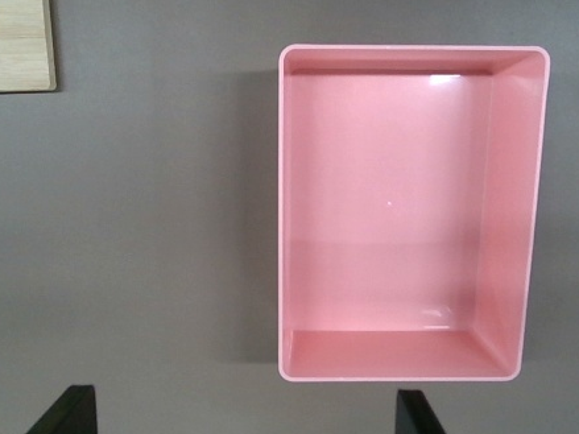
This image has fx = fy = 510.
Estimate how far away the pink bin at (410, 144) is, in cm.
51.6
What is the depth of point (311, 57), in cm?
48.4
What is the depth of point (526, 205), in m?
0.477
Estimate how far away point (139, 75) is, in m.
0.545
